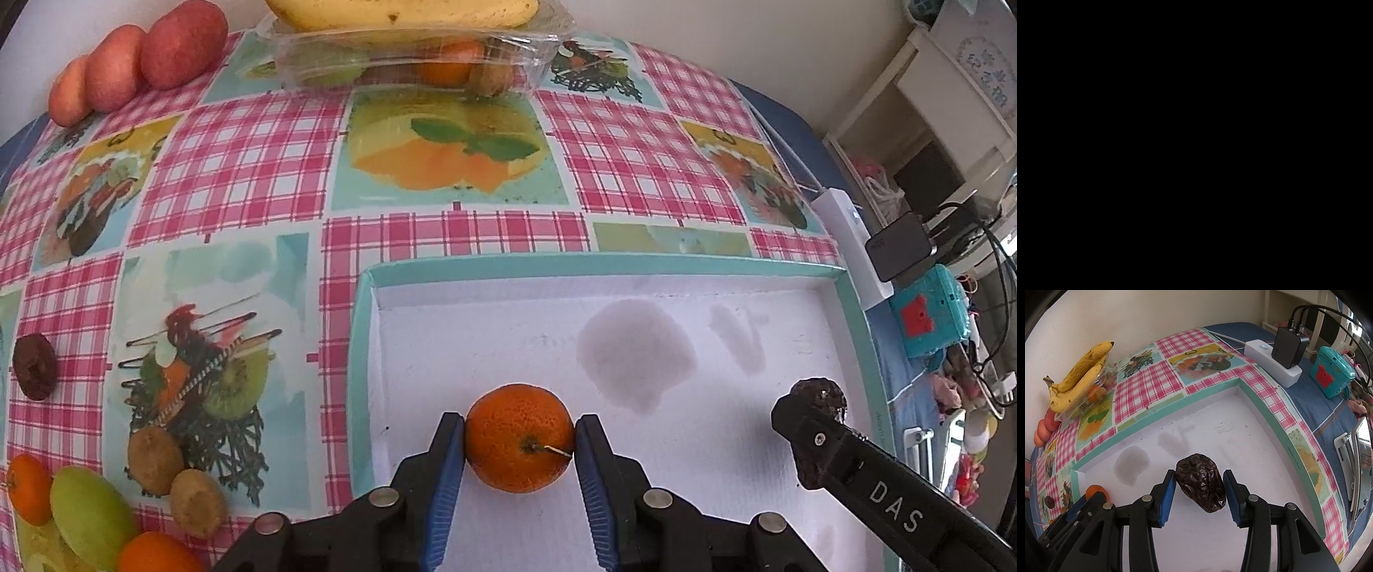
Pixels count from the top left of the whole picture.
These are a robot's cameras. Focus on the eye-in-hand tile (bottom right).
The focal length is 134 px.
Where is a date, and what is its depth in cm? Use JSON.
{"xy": [1201, 482], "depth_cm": 10.4}
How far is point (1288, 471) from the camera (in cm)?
12.8
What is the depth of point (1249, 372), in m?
0.18
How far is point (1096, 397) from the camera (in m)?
0.21
